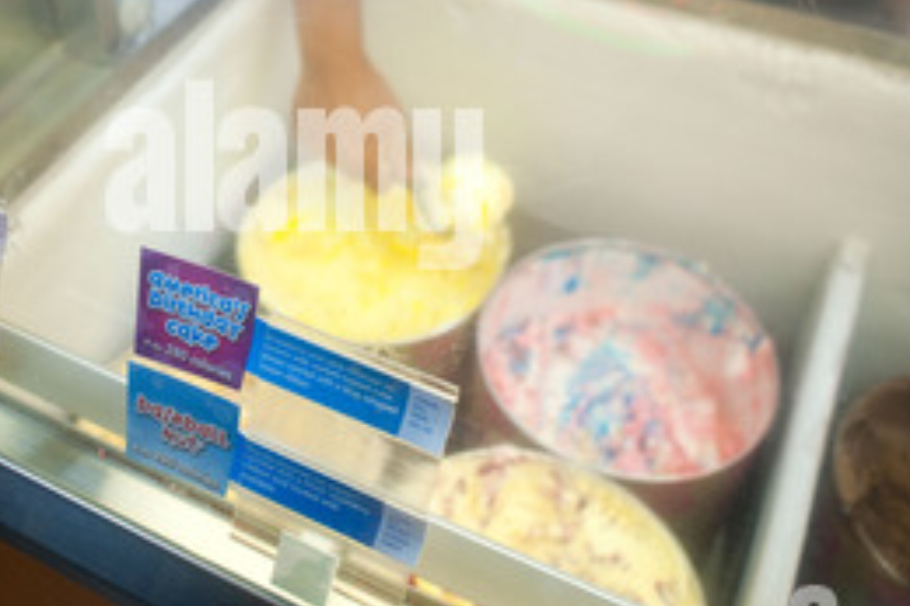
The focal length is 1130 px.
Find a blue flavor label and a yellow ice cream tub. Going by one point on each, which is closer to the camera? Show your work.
Blue flavor label: pixel (351, 387), depth ≈ 59.7 cm
Yellow ice cream tub: pixel (383, 257), depth ≈ 94.9 cm
Compare the depths: 59.7 < 94.9
Answer: blue flavor label
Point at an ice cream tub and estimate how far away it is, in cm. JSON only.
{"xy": [631, 373], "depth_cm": 97.5}
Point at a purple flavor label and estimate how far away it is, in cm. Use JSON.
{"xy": [194, 317], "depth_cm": 63.2}
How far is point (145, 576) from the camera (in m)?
0.696
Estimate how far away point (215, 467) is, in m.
0.662
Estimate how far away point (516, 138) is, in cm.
107.5
